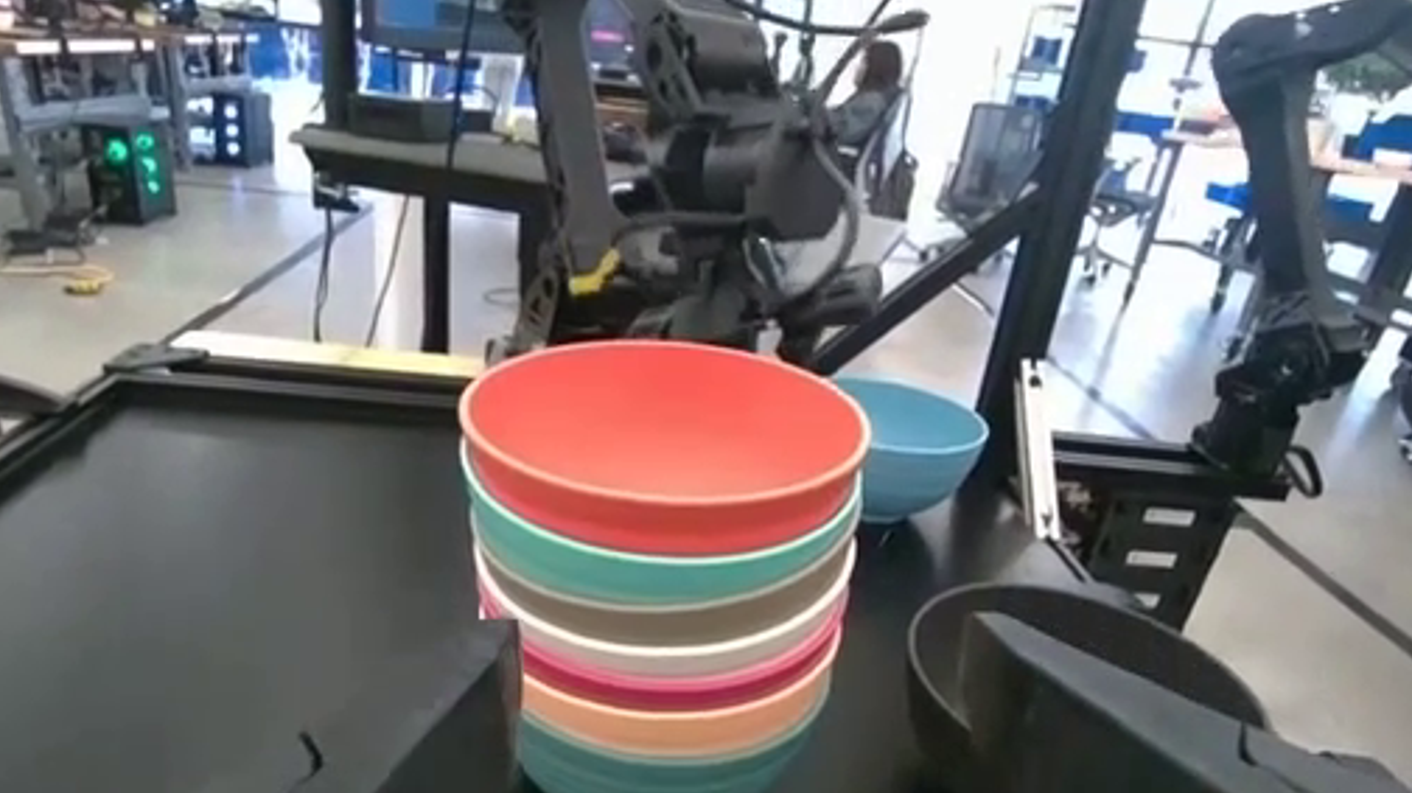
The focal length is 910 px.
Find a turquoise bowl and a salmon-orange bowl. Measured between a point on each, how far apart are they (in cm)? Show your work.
Turquoise bowl: at (623, 791), depth ≈ 34.6 cm
Salmon-orange bowl: at (637, 732), depth ≈ 32.6 cm
Difference across the image ≈ 2.8 cm
Depth difference = 34.6 - 32.6 = 2.0 cm
Total distance = √(difference across the image² + depth difference²) = √(2.8² + 2.0²) = 3.4 cm
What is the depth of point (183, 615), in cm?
48.9
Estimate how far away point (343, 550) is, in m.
0.559
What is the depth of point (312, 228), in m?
4.906
